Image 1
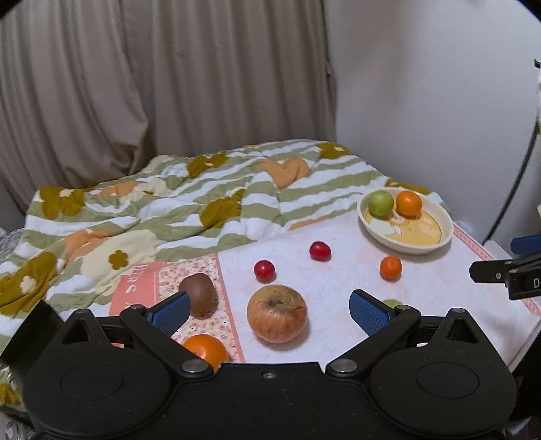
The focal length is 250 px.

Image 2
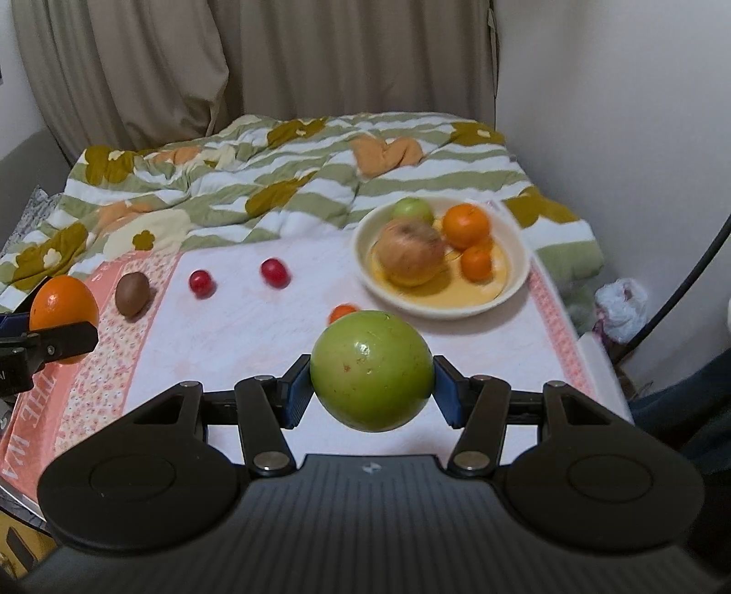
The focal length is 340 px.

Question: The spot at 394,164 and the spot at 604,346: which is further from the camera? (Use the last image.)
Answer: The spot at 394,164

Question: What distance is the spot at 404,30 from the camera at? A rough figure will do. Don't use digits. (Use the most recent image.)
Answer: One hundred twelve centimetres

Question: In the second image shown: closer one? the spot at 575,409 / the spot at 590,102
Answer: The spot at 575,409

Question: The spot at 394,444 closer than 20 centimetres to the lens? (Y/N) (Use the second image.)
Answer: N

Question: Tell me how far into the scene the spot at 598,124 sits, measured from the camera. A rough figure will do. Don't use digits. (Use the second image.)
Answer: Sixty-seven centimetres

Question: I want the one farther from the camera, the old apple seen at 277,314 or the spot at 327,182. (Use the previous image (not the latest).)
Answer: The spot at 327,182

